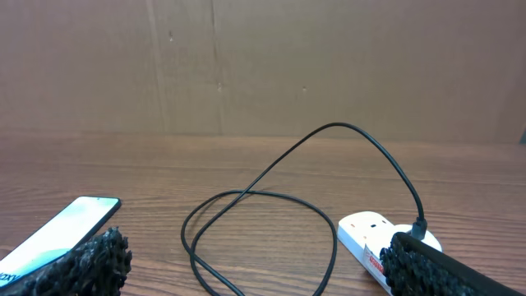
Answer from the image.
Which side of the fingers is the phone on, and how far over? Use a full sentence. The off-center distance of the phone from the gripper centerline is 260 millimeters to the left.
Along the approach direction, how far is the phone past the fingertips? Use a full sentence. Along where the gripper points, the separation between its tips and the phone is 200 millimeters.
